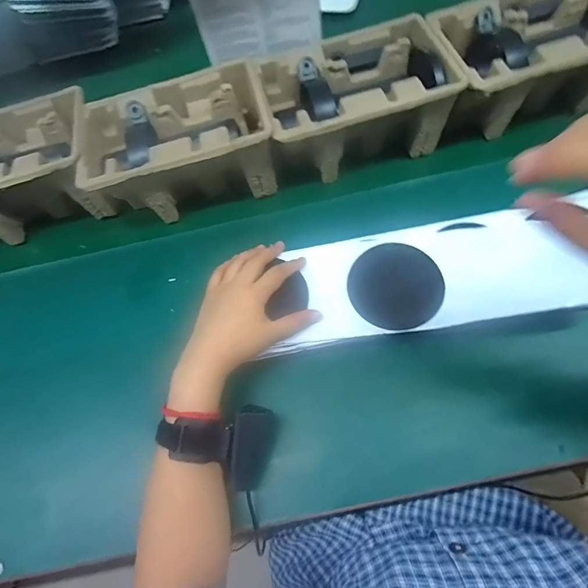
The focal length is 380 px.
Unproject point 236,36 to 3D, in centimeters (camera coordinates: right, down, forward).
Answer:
(-7.2, -32.2, 47.0)

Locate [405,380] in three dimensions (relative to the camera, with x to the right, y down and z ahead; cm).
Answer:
(12.8, 9.9, 42.9)

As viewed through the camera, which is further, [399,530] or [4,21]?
[4,21]

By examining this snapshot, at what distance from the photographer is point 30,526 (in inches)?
15.09

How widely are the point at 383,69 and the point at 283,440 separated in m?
0.46

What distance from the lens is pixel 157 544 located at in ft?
1.03

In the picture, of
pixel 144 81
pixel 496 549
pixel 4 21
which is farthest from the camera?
pixel 144 81

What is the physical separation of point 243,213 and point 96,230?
208mm

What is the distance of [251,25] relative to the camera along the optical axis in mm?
460

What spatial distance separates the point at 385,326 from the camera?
37.6 centimetres

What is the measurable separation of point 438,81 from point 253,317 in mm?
351

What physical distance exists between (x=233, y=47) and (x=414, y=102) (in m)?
0.24

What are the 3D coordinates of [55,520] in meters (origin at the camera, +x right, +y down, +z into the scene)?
(-0.248, 0.235, 0.391)

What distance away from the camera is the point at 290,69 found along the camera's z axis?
48.2cm

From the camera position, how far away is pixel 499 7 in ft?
1.54

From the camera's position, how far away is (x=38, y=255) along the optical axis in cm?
52.1

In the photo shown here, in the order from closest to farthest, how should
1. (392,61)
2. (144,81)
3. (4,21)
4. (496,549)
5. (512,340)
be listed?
(496,549), (512,340), (392,61), (4,21), (144,81)

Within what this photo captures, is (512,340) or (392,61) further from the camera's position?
(392,61)

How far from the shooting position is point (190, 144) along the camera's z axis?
16.72 inches

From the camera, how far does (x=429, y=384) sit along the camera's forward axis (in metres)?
0.43

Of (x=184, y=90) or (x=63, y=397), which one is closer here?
(x=63, y=397)

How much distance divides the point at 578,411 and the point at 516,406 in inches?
2.10

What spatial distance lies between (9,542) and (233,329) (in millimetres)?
314
